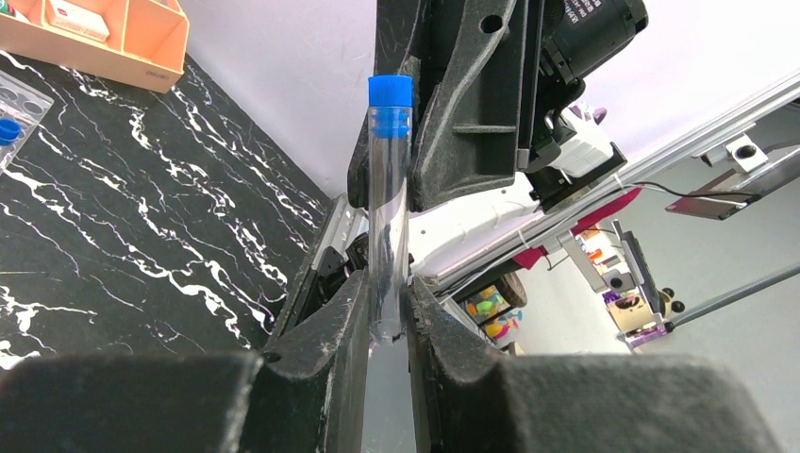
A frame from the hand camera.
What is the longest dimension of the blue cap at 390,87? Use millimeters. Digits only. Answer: 12
